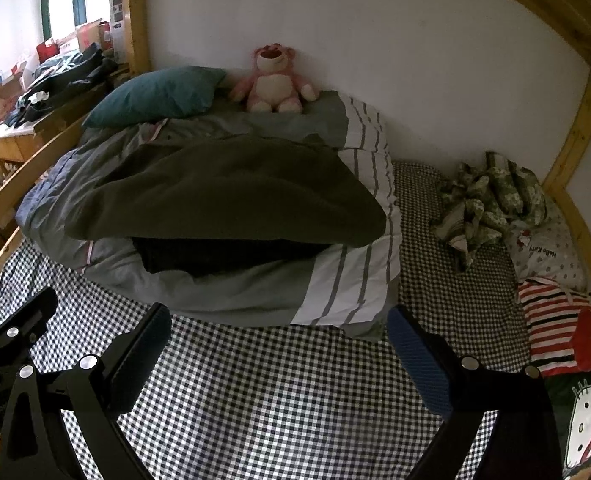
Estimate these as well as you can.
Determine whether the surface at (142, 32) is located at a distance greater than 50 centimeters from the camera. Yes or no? Yes
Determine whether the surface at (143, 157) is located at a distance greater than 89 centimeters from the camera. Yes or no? No
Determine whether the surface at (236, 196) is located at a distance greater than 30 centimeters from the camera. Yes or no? Yes
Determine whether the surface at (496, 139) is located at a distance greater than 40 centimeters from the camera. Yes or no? Yes
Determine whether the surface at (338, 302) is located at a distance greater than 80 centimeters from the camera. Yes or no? No
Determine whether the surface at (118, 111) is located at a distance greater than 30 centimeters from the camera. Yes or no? Yes
